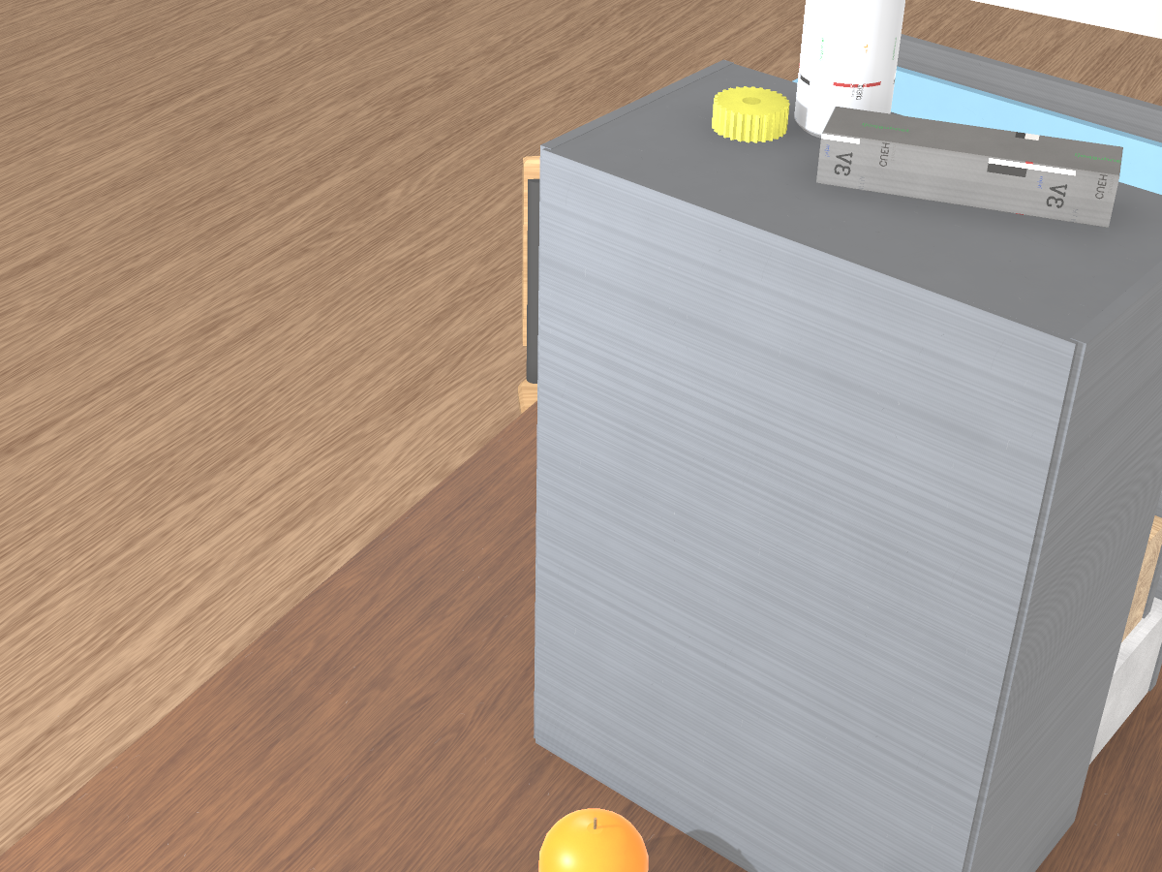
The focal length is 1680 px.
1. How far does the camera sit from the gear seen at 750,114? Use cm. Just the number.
114
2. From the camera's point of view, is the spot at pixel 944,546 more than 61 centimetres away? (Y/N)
Y
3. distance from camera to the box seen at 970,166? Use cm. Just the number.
106
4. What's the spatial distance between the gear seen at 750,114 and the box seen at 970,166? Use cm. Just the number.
16
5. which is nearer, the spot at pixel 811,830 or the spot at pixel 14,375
spot at pixel 811,830
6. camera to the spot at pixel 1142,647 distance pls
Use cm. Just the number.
141
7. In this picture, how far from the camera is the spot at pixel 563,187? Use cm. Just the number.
114
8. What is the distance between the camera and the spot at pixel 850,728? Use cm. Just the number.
118
